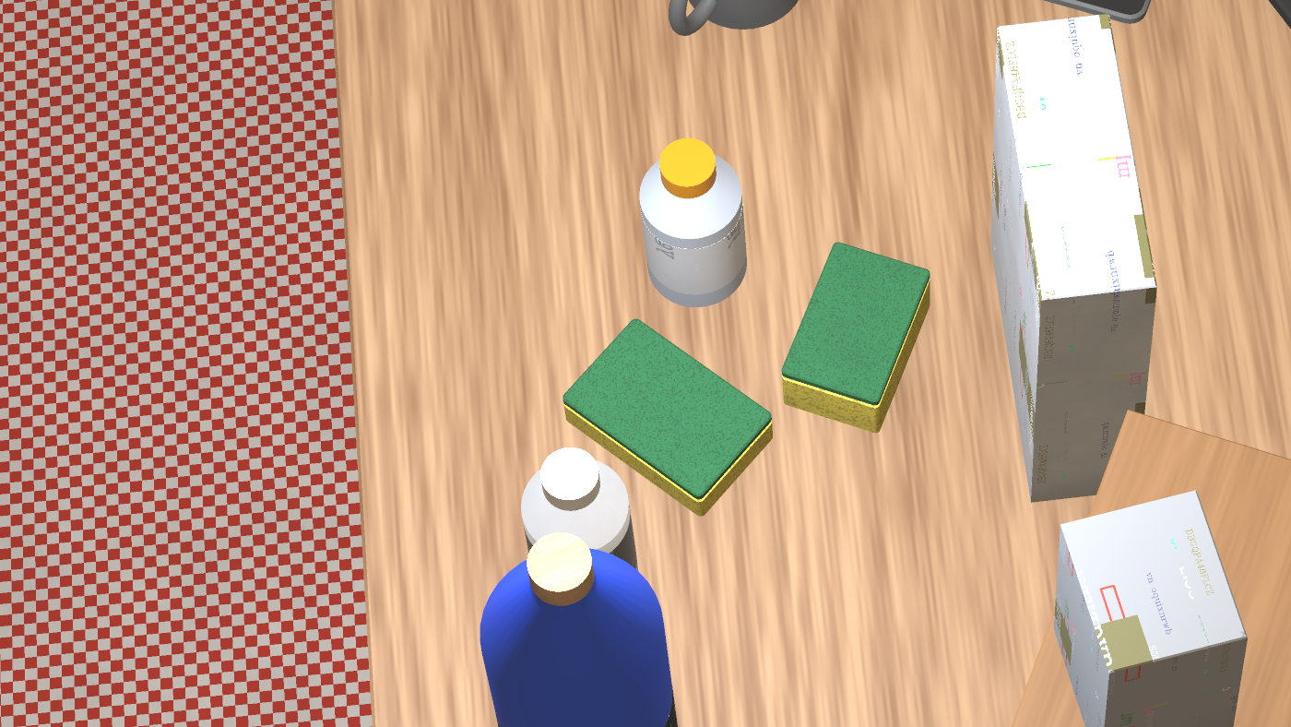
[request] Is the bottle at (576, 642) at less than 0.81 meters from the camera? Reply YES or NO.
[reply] NO.
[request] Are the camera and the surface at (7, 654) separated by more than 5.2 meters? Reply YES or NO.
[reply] NO.
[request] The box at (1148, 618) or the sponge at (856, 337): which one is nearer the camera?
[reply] The box.
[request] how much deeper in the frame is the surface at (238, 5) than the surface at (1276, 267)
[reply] Approximately 1.18 meters.
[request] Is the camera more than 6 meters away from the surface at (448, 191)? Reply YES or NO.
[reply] NO.
